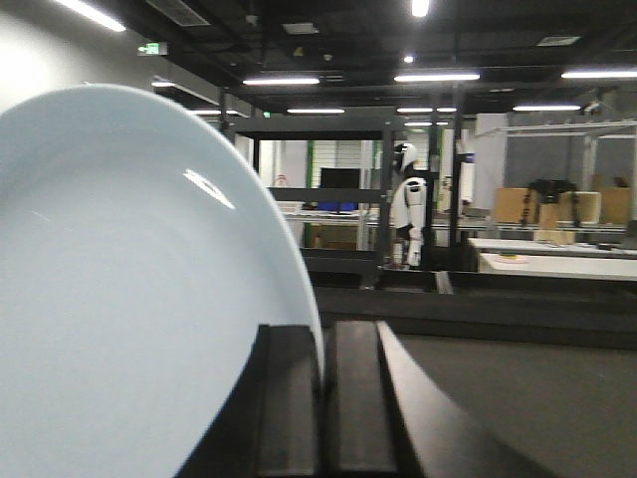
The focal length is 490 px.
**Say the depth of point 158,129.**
approx. 15.4 cm

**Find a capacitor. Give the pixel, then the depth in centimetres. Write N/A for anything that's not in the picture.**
N/A

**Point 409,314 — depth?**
approx. 108.5 cm

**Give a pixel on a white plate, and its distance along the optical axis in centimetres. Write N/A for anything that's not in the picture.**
129,299, 16.0 cm

